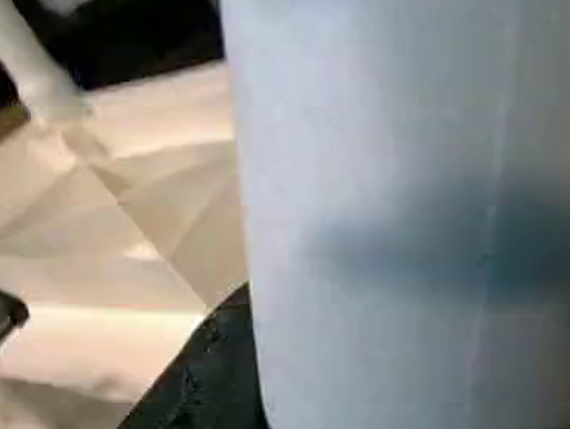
> distance from camera to the leg at (473, 193)?
A) 208 mm
B) 438 mm
C) 98 mm
D) 47 mm
D
> How far does the camera sit from pixel (376, 6)?
A) 44 mm
B) 134 mm
C) 233 mm
D) 76 mm
A
> How far would I have to move to get from pixel (515, 252) to the leg at (473, 193) in a straight line? A rough figure will do.
7 mm
> Find the distance between pixel (493, 341) and the camera.
A) 15 mm
B) 28 mm
C) 52 mm
C
> Depth to pixel (515, 252), please.
A) 48 mm
B) 27 mm
A
> I'd like the distance from the camera to pixel (461, 125).
A) 64 mm
B) 45 mm
B
> Estimate the real-world distance between pixel (493, 341) and pixel (421, 320). A rough figure will do.
7 mm
